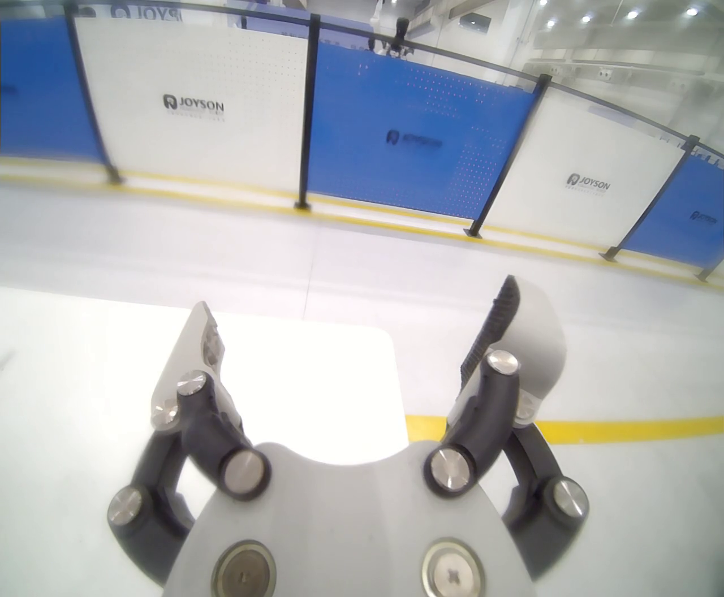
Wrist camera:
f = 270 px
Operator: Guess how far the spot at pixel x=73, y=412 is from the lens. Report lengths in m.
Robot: 0.31 m
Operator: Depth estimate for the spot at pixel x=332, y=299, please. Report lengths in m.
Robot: 1.43 m
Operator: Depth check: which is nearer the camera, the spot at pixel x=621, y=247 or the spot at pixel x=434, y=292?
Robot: the spot at pixel x=434, y=292
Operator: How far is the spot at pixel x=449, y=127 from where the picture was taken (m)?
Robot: 1.82 m
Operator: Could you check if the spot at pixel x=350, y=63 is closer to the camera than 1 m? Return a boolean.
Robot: false
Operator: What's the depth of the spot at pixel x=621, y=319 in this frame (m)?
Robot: 1.72 m
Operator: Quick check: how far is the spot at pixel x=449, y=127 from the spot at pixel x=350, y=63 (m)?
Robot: 0.75 m
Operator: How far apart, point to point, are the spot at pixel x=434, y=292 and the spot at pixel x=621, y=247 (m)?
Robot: 2.26 m
